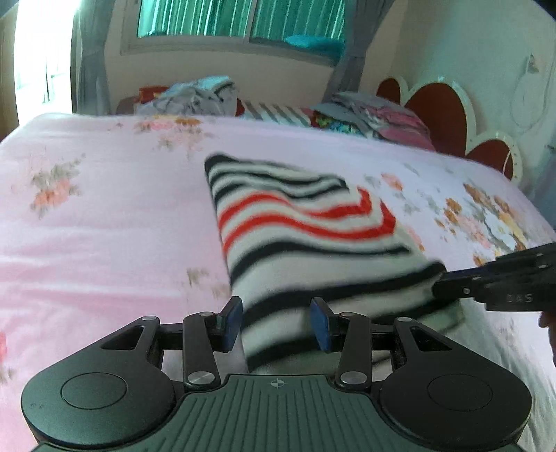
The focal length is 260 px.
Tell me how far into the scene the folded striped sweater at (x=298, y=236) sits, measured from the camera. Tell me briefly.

The folded striped sweater at (x=298, y=236) has a depth from the camera of 22.6 centimeters.

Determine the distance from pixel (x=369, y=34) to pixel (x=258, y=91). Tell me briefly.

Pixel (x=369, y=34) and pixel (x=258, y=91) are 103.2 centimeters apart.

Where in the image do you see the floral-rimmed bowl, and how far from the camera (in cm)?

There isn't a floral-rimmed bowl in this view.

